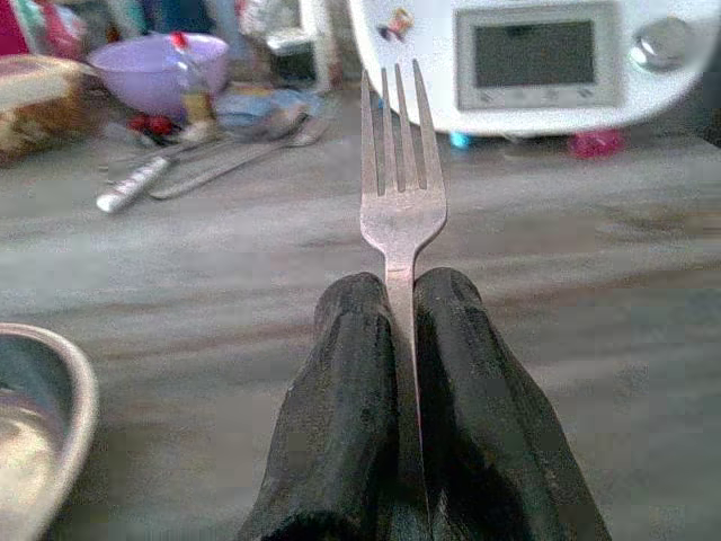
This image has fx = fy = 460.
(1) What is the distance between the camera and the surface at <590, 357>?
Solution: Approximately 184 mm.
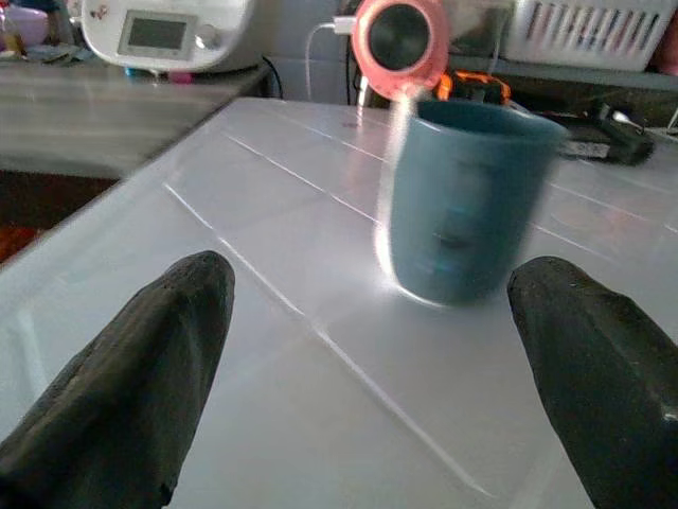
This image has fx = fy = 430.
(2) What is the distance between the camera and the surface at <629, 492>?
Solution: Approximately 62 mm.
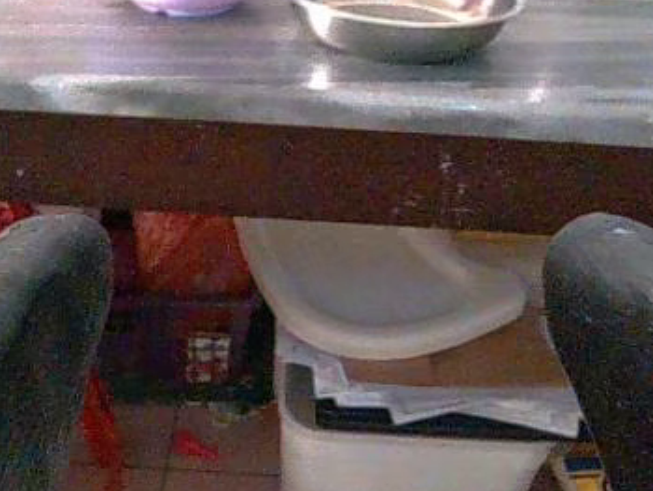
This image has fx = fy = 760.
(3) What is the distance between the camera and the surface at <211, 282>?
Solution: Approximately 1043 mm.
